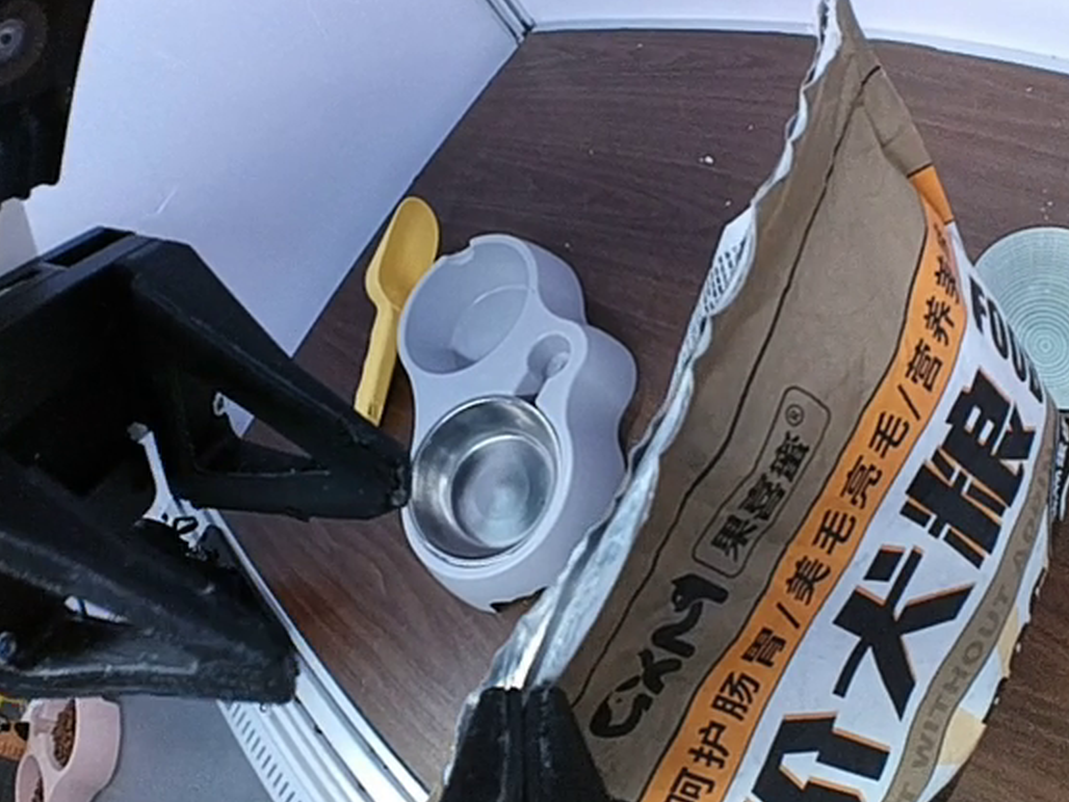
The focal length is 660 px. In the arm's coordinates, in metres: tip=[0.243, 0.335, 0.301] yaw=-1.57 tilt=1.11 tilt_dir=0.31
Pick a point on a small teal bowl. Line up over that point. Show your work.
Small teal bowl: at (1050, 276)
Going straight down, the gripper lands at: (805, 721)
Error right in the image ≈ 0.205 m
Error up in the image ≈ 0.191 m
Image right, in the arm's axes = (cos(yaw), sin(yaw)) = (cos(-1.57), sin(-1.57)) = (0.001, -1.000)
Image up, in the arm's axes = (-sin(yaw), cos(yaw)) = (1.000, 0.001)
Move = error right * image right + error up * image up = 0.205 * (0.001, -1.000) + 0.191 * (1.000, 0.001) = (0.191, -0.205) m
Target = tip + move = (0.243, 0.335) + (0.191, -0.205) = (0.434, 0.130) m
Length of the move = sqrt(0.191^2 + (-0.205)^2) = 0.280 m
Lined up before the move (within 0.02 m)? 0.280 >= 0.02, so no
